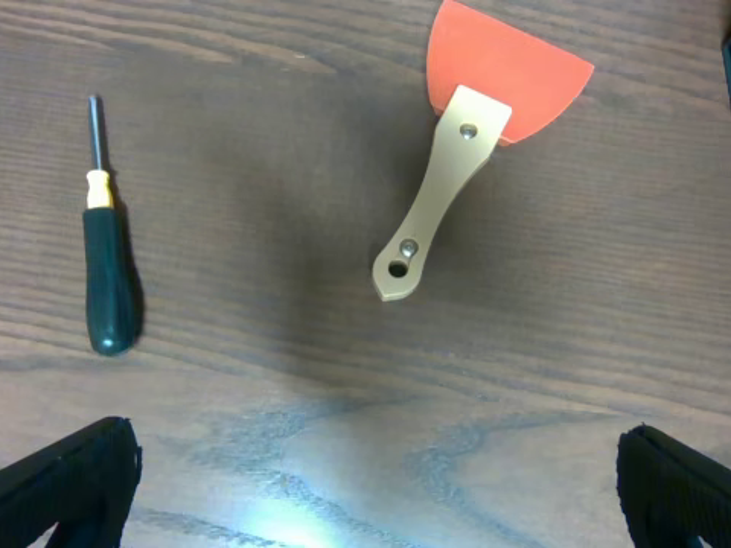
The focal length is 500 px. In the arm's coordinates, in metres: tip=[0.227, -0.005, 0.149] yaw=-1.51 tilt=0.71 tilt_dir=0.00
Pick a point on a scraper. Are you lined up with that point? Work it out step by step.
Scraper: at (507, 81)
Going straight down, the gripper lands at: (362, 419)
Gap right in the picture ~ 0.081 m
Gap up in the picture ~ 0.189 m
Picture right, in the arm's axes = (cos(yaw), sin(yaw)) = (cos(-1.51), sin(-1.51)) = (0.061, -0.998)
Picture up, in the arm's axes = (-sin(yaw), cos(yaw)) = (0.998, 0.061)
Move = gap right * picture right + gap up * picture up = 0.081 * (0.061, -0.998) + 0.189 * (0.998, 0.061) = (0.194, -0.069) m
New position = tip + move = (0.227, -0.005) + (0.194, -0.069) = (0.421, -0.074) m
Distance to move = sqrt(0.194**2 + (-0.069)**2) = 0.206 m
Lined up (within 0.02 m)? 0.206 >= 0.02, so no
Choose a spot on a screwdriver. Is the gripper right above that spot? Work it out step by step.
Screwdriver: at (111, 314)
Going straight down, the gripper lands at: (362, 419)
Gap right in the picture ~ -0.124 m
Gap up in the picture ~ 0.050 m
Picture right, in the arm's axes = (cos(yaw), sin(yaw)) = (cos(-1.51), sin(-1.51)) = (0.061, -0.998)
Picture up, in the arm's axes = (-sin(yaw), cos(yaw)) = (0.998, 0.061)
Move = gap right * picture right + gap up * picture up = -0.124 * (0.061, -0.998) + 0.050 * (0.998, 0.061) = (0.042, 0.127) m
New position = tip + move = (0.227, -0.005) + (0.042, 0.127) = (0.269, 0.122) m
Distance to move = sqrt(0.042**2 + 0.127**2) = 0.134 m
Lined up (within 0.02 m)? 0.134 >= 0.02, so no
